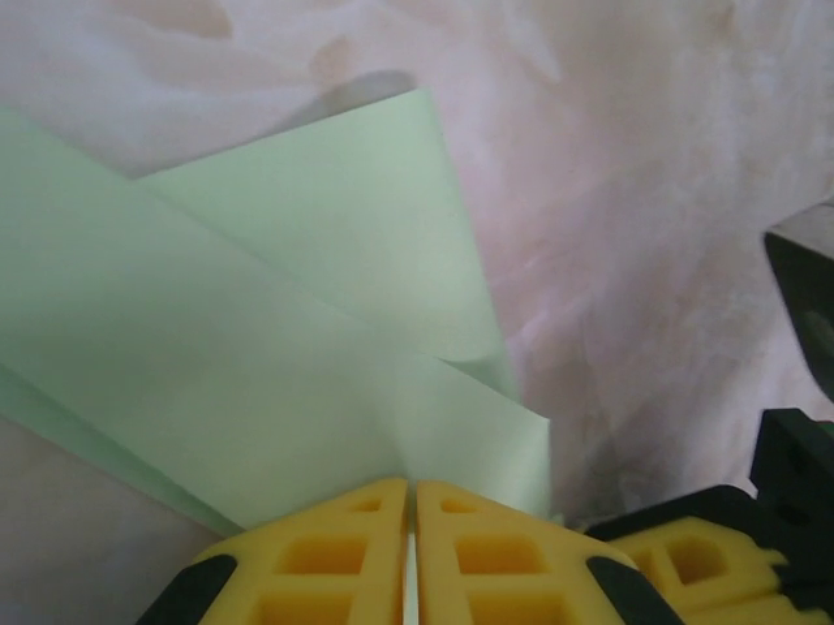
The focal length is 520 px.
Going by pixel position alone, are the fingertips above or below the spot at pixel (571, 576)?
In the picture, the fingertips are above the spot at pixel (571, 576).
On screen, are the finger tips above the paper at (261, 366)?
No.
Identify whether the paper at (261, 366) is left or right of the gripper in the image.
To bring the tool in line with the paper at (261, 366), nudge it left.
